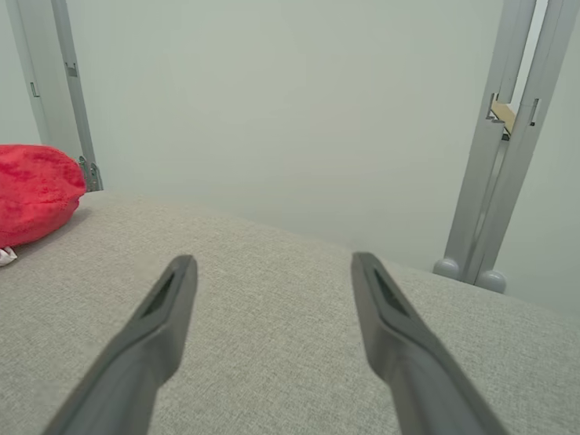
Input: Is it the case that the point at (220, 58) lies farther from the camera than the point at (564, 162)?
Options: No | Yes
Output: Yes
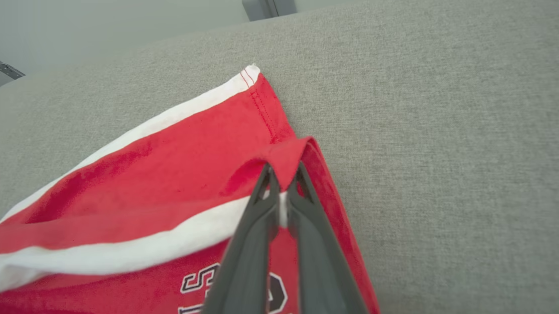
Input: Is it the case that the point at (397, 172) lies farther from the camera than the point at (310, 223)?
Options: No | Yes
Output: Yes
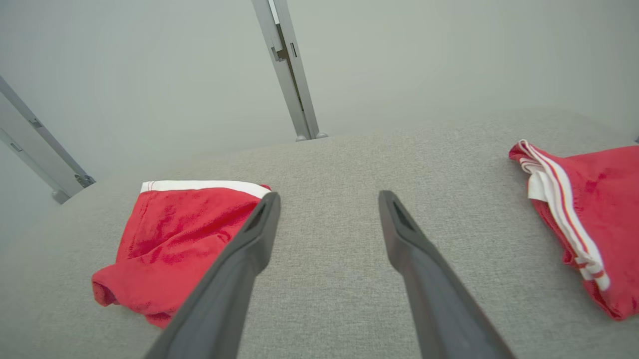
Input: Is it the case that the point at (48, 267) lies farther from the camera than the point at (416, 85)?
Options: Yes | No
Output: No
